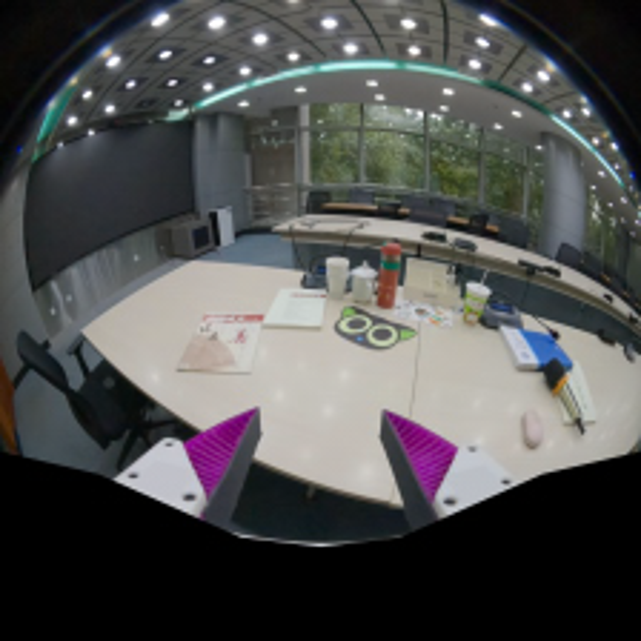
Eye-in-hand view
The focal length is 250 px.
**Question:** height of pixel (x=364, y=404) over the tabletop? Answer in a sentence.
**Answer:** Relative to the tabletop, the height of pixel (x=364, y=404) is 0.0 in.

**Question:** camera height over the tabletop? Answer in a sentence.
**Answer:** The camera is 16.4 in above the tabletop.

